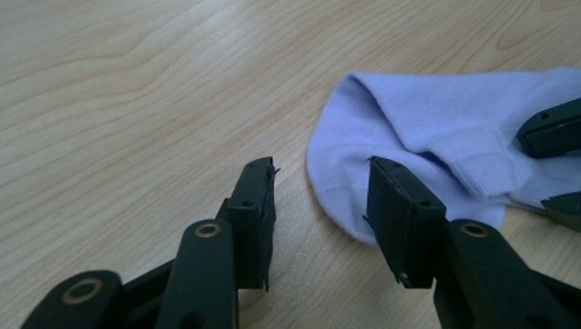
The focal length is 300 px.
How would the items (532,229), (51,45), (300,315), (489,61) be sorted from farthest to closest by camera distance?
(489,61), (51,45), (532,229), (300,315)

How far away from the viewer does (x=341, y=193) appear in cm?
11.3

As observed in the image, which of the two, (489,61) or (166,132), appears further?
(489,61)

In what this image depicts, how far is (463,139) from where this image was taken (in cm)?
11.9

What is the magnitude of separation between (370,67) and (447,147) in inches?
2.44

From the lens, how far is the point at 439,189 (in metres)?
0.12

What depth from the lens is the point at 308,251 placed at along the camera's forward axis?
0.357 feet

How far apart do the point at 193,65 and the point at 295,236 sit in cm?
9.7

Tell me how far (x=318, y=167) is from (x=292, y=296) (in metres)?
0.05

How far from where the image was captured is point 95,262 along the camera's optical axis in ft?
0.33

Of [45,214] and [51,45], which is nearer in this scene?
[45,214]

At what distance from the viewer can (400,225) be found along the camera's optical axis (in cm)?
7.4

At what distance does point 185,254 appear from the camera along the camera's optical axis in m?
0.06

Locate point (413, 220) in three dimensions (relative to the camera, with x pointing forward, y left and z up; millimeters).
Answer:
(69, -29, -13)

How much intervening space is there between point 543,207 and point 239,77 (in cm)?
14.2

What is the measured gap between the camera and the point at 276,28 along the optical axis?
16.3 centimetres

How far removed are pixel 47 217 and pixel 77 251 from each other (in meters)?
0.02

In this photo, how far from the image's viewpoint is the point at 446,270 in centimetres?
6.8

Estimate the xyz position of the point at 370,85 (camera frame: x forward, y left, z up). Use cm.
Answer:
(12.8, -3.4, 3.4)

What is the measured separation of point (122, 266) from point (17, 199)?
1.94 inches

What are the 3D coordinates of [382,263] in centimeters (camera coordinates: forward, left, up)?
(10.9, -3.4, -3.6)

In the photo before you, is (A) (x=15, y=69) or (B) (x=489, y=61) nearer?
(A) (x=15, y=69)

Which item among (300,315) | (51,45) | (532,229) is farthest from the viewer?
(51,45)
